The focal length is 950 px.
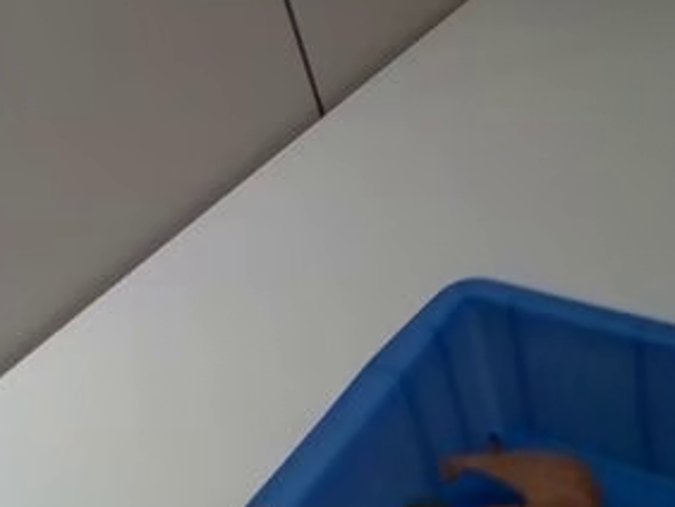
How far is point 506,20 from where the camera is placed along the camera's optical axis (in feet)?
2.27

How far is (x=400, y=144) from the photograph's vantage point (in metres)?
0.59

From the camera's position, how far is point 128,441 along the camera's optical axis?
1.421ft

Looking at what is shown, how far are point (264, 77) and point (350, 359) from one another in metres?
0.24

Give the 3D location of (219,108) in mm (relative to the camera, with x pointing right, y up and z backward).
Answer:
(-74, 90, -584)

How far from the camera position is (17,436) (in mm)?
454

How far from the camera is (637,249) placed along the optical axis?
0.45 metres

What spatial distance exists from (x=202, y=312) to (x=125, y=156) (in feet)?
0.36

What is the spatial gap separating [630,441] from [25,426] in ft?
0.94

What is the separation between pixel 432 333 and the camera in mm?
332

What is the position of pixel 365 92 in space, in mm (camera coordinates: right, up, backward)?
(19, 113, -659)

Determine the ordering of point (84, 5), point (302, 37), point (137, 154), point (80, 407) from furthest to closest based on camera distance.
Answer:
1. point (302, 37)
2. point (137, 154)
3. point (84, 5)
4. point (80, 407)

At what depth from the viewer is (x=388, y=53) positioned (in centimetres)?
69.4

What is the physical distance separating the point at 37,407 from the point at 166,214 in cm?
15.1

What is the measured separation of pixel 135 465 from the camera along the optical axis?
419 millimetres

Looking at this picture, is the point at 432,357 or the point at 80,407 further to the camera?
the point at 80,407

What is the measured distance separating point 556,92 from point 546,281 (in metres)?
0.18

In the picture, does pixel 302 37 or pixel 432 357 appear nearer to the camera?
pixel 432 357

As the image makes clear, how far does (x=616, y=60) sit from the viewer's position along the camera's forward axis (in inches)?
23.55

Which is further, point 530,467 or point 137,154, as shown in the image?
point 137,154

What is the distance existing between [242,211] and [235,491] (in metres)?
0.22

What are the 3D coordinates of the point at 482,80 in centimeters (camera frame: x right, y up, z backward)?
(9.5, 11.5, -62.6)

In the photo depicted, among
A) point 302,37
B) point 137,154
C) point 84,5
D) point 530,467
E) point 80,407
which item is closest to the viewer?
point 530,467
